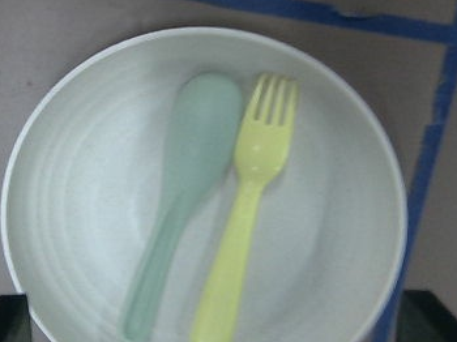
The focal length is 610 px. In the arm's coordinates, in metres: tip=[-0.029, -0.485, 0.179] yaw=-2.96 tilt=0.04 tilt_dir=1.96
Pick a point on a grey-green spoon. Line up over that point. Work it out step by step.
Grey-green spoon: pixel (203, 127)
Spot straight below the gripper: (194, 159)
Gap right in the picture ~ 0.004 m
Gap up in the picture ~ 0.018 m
Picture right, in the arm's axes = (cos(yaw), sin(yaw)) = (cos(-2.96), sin(-2.96)) = (-0.984, -0.181)
Picture up, in the arm's axes = (-sin(yaw), cos(yaw)) = (0.181, -0.984)
Move = gap right * picture right + gap up * picture up = 0.004 * (-0.984, -0.181) + 0.018 * (0.181, -0.984) = (-0.001, -0.018) m
Target = tip + move = (-0.029, -0.485) + (-0.001, -0.018) = (-0.030, -0.503) m
Length of the move = sqrt((-0.001)**2 + (-0.018)**2) = 0.018 m
Already lined up (within 0.02 m)? 0.018 < 0.02, so yes
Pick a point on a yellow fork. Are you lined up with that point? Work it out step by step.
Yellow fork: pixel (264, 140)
Spot straight below the gripper: (194, 159)
Gap right in the picture ~ 0.034 m
Gap up in the picture ~ 0.013 m
Picture right, in the arm's axes = (cos(yaw), sin(yaw)) = (cos(-2.96), sin(-2.96)) = (-0.984, -0.181)
Picture up, in the arm's axes = (-sin(yaw), cos(yaw)) = (0.181, -0.984)
Move = gap right * picture right + gap up * picture up = 0.034 * (-0.984, -0.181) + 0.013 * (0.181, -0.984) = (-0.031, -0.019) m
Target = tip + move = (-0.029, -0.485) + (-0.031, -0.019) = (-0.060, -0.504) m
Length of the move = sqrt((-0.031)**2 + (-0.019)**2) = 0.036 m
Lined up (within 0.02 m)? 0.036 >= 0.02, so no
